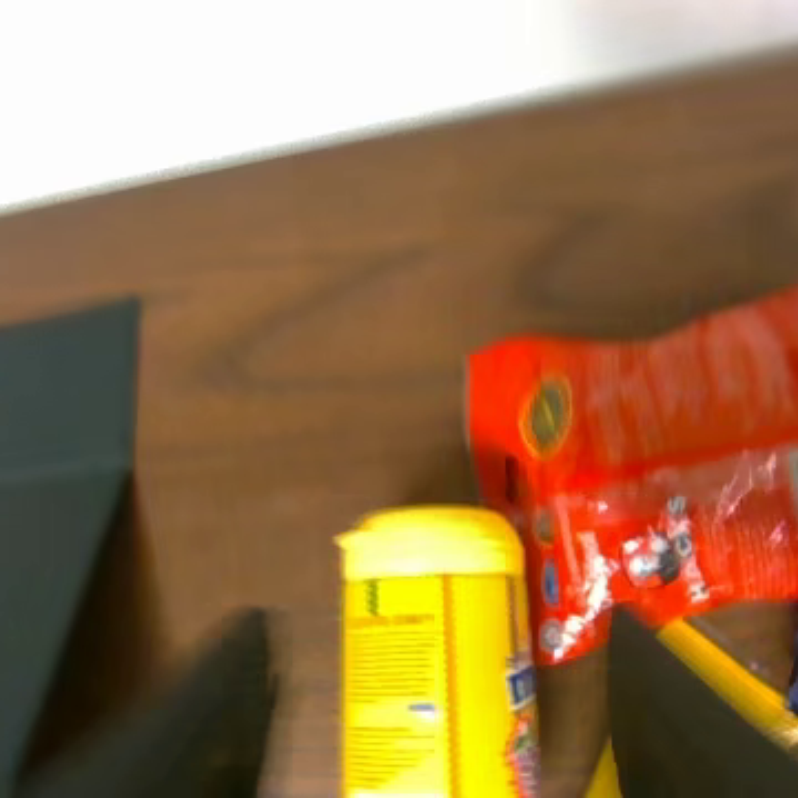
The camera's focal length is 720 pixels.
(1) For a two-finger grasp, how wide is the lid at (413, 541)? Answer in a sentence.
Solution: For the lid at (413, 541), the width is 2.0 centimeters.
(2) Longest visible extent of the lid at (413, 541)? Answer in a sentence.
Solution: The longest measurement of the lid at (413, 541) is around 5.3 centimeters.
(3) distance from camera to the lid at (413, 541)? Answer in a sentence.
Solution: The photo places the lid at (413, 541) at a depth of 20.8 centimeters.
